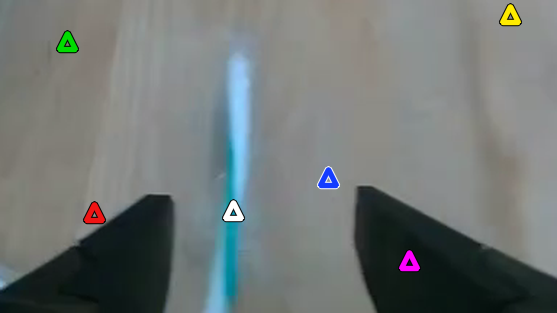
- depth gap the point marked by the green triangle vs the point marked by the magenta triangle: 10 centimeters
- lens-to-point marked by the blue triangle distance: 17 centimeters
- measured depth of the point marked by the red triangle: 16 centimeters
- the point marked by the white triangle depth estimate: 16 centimeters
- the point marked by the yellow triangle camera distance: 21 centimeters
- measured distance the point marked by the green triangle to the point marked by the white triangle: 10 centimeters
